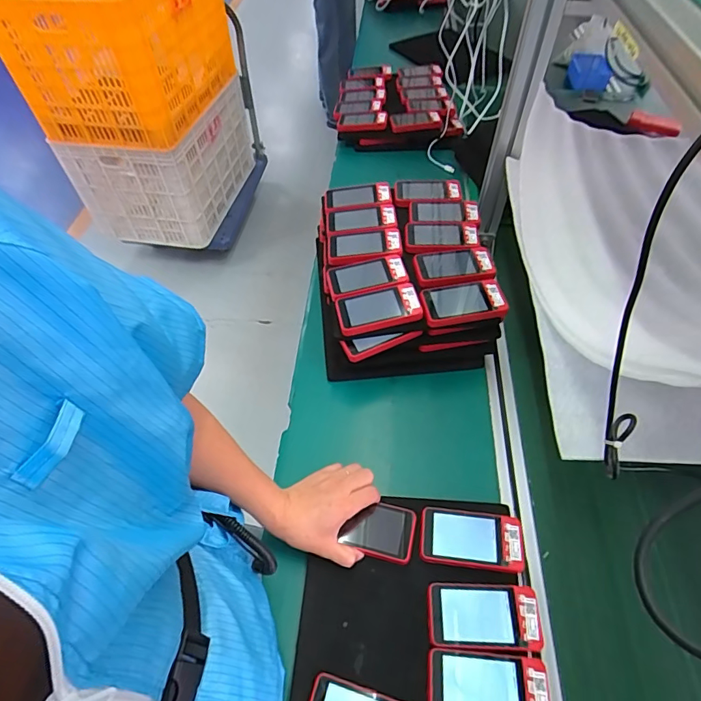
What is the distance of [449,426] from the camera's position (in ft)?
2.24

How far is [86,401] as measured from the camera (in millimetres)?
227

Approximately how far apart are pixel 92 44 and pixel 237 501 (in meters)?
1.42

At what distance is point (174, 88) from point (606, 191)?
1392 mm

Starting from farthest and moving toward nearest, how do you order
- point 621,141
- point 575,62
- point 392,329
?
point 575,62, point 621,141, point 392,329

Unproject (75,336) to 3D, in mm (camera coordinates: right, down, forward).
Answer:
(-131, -7, 220)

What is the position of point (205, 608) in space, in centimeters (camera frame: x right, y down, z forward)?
(-10.7, 19.1, 34.1)

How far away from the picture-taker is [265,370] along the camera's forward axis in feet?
5.99

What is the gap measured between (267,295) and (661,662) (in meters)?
1.67

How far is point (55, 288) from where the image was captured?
0.21m

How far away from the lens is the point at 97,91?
4.485ft

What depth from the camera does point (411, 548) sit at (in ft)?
1.80

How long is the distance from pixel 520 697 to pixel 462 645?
68mm

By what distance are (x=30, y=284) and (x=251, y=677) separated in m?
0.32

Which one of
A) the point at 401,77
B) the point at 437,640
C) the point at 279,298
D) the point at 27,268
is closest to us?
the point at 27,268

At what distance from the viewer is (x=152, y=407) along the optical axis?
0.849 ft

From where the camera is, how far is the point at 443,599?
51.5 cm

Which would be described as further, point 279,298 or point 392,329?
point 279,298

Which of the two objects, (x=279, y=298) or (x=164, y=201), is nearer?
(x=164, y=201)

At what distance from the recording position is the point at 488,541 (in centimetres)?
54.8

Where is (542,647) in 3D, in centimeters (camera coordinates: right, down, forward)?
(20.4, 31.5, 48.4)

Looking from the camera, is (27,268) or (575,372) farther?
(575,372)

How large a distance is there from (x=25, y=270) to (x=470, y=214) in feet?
2.37
